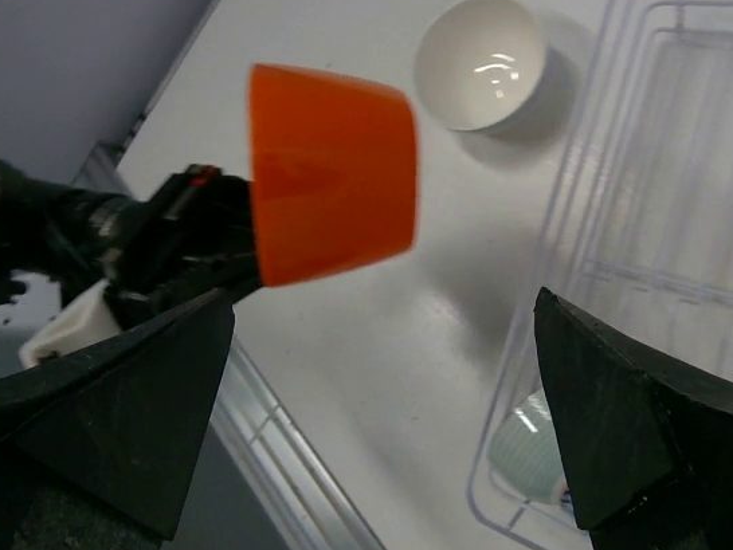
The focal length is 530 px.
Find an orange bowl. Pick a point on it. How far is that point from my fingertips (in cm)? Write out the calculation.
Where the fingertips would meet: at (381, 302), depth ≈ 14.9 cm
Orange bowl: at (333, 136), depth ≈ 23.3 cm
Forward = object depth − fingertip depth = 23.3 − 14.9 = 8.4 cm
Right of the fingertips ≈ -2.4 cm
Down from the fingertips ≈ -6.3 cm
Straight-line distance = √(forward² + right² + down²) = √(8.4² + (-2.4)² + (-6.3)²) = 10.8 cm
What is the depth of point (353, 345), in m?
0.53
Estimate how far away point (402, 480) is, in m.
0.49
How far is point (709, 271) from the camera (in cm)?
39.4
